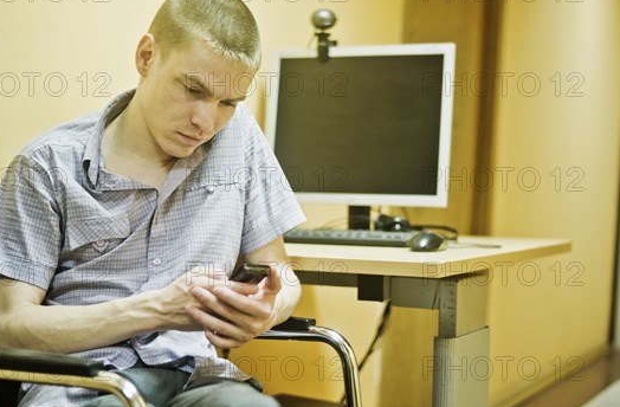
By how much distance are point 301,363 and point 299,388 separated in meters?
0.08

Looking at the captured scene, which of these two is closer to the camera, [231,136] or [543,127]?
[231,136]

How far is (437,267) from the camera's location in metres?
1.70

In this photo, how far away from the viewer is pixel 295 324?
156 cm

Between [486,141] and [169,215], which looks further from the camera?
[486,141]

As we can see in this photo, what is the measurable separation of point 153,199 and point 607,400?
8.69 ft

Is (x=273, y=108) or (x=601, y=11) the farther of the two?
(x=601, y=11)

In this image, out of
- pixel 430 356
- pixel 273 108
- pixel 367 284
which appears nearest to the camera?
pixel 367 284

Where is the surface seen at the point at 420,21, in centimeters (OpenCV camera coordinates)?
(38, -63, 302)

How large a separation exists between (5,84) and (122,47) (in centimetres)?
35

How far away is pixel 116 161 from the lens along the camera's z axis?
1.51 meters

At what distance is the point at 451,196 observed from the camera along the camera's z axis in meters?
3.36

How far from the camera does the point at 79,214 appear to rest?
144cm

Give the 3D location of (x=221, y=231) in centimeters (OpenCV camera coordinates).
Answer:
(-16, 5, 154)

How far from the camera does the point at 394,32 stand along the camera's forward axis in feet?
9.63

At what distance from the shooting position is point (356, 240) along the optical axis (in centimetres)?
208

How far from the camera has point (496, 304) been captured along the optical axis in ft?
11.3

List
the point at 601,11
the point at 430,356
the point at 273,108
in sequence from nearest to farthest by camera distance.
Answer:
the point at 273,108 → the point at 430,356 → the point at 601,11

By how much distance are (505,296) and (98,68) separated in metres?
2.14

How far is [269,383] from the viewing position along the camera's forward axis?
256 centimetres

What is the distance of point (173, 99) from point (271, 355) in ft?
4.07

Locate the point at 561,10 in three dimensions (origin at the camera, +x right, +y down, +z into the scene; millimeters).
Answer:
(1036, -797, 3620)

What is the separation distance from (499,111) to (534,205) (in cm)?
46
